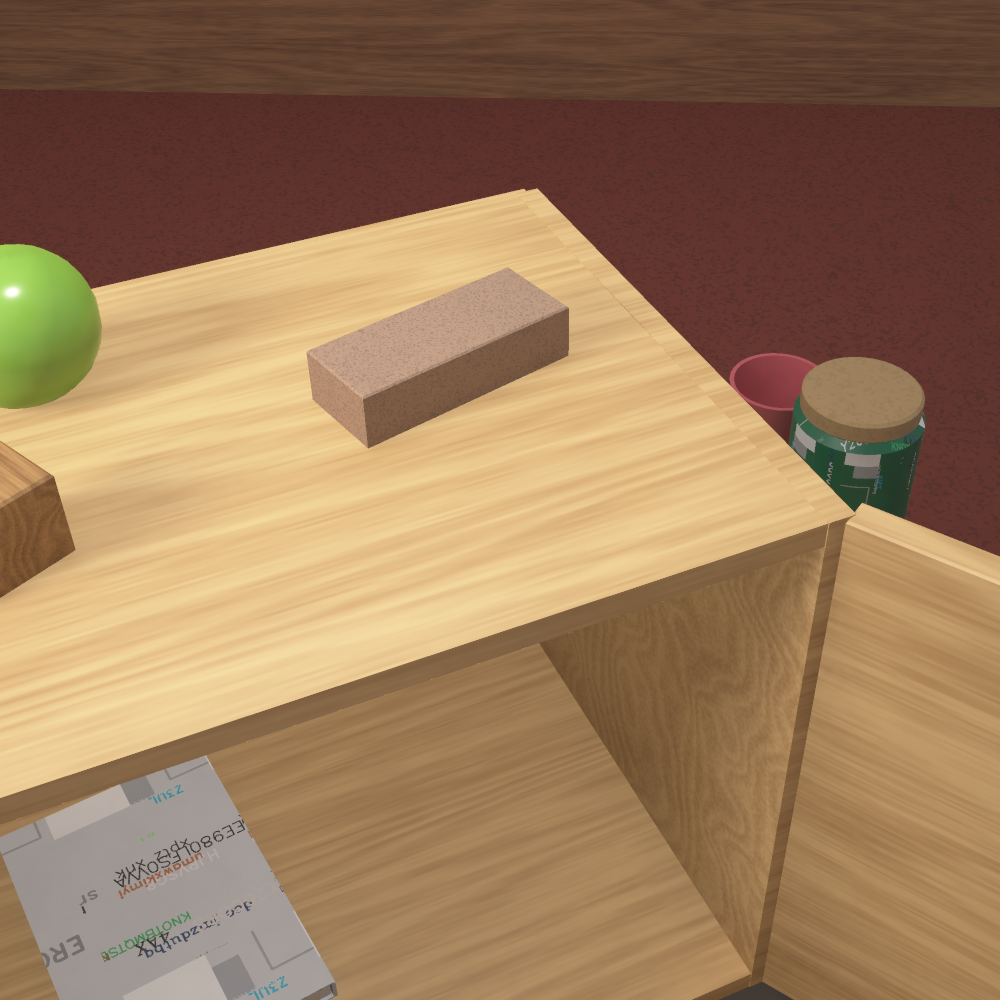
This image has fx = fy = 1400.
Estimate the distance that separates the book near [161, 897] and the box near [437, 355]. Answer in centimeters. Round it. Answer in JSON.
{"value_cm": 36}

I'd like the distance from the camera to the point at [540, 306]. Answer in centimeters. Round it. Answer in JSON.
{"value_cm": 58}

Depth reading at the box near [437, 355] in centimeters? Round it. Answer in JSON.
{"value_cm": 56}

